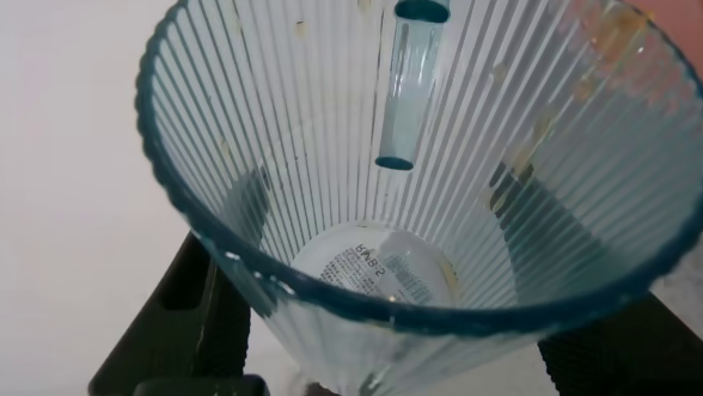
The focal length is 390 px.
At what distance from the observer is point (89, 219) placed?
0.295m

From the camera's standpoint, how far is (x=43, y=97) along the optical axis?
0.951 ft

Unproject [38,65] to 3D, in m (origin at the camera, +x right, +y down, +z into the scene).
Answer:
(-0.236, -0.100, 0.287)

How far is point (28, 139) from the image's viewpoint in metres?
0.294

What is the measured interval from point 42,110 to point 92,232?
0.329 ft

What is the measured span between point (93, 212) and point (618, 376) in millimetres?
334

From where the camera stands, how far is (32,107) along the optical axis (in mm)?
292

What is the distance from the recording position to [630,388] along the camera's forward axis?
0.215 ft

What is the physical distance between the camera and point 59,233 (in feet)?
0.975

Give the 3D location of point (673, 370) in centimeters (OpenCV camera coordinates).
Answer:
(5.5, 2.9, 6.5)

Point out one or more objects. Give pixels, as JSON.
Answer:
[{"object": "cup", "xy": [429, 188]}]

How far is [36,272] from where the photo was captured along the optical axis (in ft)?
0.993

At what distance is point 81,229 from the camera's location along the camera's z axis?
0.970 ft

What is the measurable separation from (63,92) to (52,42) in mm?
37

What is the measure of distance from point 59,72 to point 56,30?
3.0cm

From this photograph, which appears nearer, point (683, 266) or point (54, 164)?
point (683, 266)

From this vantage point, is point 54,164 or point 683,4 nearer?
point 683,4

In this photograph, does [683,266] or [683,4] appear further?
[683,266]
